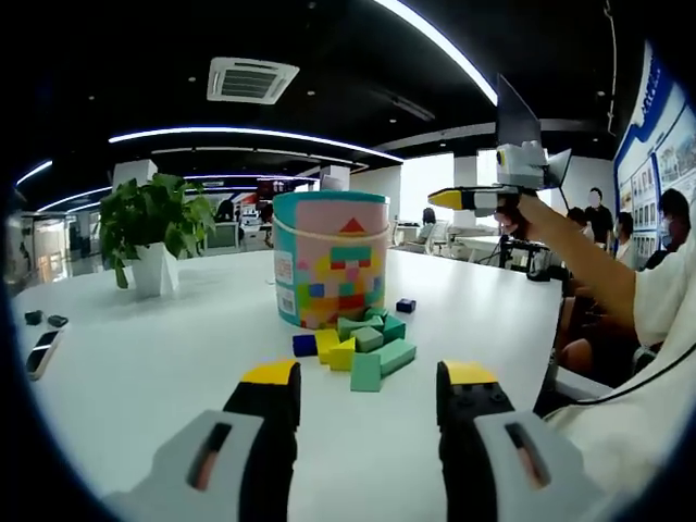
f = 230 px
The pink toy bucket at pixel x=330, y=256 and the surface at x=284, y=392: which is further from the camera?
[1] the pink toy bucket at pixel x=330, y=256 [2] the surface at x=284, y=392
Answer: [1]
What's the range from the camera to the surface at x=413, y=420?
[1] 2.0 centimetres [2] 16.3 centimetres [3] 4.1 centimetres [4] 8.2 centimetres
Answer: [2]
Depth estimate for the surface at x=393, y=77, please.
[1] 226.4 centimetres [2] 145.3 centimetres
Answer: [1]
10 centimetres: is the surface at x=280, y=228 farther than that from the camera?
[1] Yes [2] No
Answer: [1]
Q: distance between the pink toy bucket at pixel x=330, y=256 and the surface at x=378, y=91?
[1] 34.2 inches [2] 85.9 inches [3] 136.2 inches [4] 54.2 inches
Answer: [3]
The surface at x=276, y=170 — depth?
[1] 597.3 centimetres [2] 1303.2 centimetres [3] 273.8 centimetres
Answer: [1]
